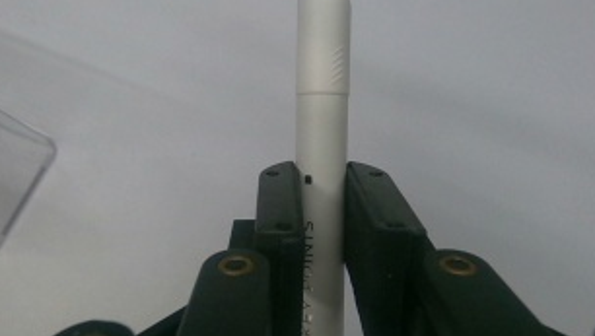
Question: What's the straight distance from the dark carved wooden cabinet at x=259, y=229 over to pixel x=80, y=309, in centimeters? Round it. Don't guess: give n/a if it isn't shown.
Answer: n/a

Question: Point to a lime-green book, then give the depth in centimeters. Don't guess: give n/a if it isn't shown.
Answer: n/a

